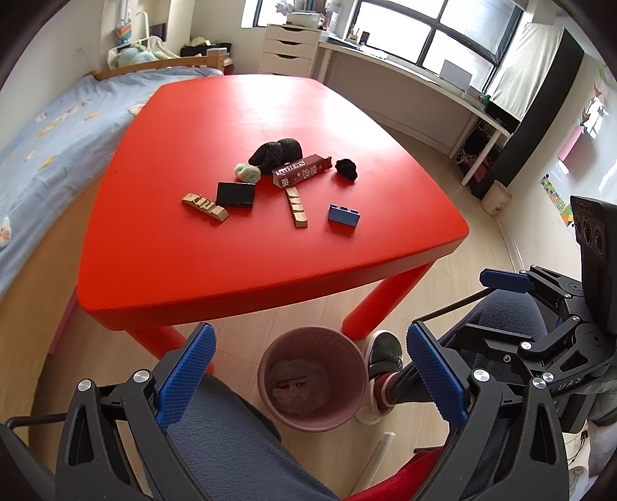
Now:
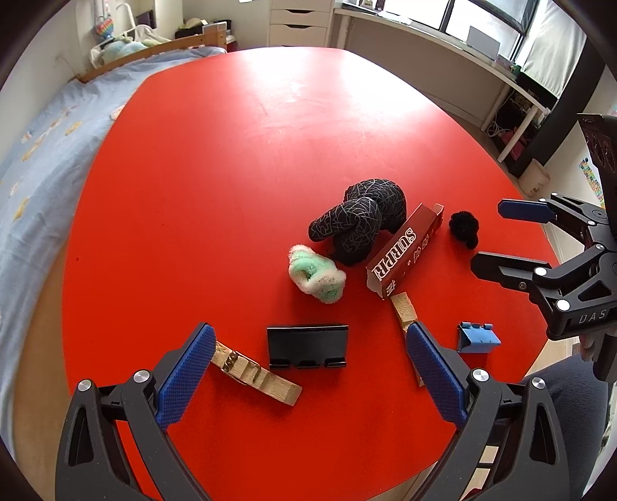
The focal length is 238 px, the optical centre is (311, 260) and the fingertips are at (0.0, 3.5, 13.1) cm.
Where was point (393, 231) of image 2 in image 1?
[292, 161]
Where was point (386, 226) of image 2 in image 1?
[288, 159]
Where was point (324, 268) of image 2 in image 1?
[249, 166]
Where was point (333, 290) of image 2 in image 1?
[253, 174]
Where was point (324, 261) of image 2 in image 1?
[251, 165]
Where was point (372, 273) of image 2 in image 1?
[275, 174]
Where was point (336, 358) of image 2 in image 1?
[248, 203]
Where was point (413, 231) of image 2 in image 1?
[304, 162]
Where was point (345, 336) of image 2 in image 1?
[253, 189]
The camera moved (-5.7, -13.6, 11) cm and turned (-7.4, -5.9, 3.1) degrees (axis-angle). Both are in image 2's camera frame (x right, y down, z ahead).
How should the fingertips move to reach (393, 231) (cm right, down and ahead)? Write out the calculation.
Match in image 1: (292, 161)
Lens distortion: too large to triangulate
Depth ~ 15.4 cm
Right of the camera ~ 5.6 cm
Down from the camera ~ -2.0 cm
Offset = (right, down, depth) - fingertips = (5.6, -2.0, 15.4) - (0.0, 3.5, 13.1) = (5.6, -5.5, 2.3) cm
Between the fingers? no
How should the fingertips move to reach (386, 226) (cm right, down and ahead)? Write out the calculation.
Match in image 1: (288, 159)
Lens distortion: too large to triangulate
Depth ~ 14.6 cm
Right of the camera ~ 4.8 cm
Down from the camera ~ -2.2 cm
Offset = (right, down, depth) - fingertips = (4.8, -2.2, 14.6) - (0.0, 3.5, 13.1) = (4.8, -5.7, 1.5) cm
Between the fingers? no
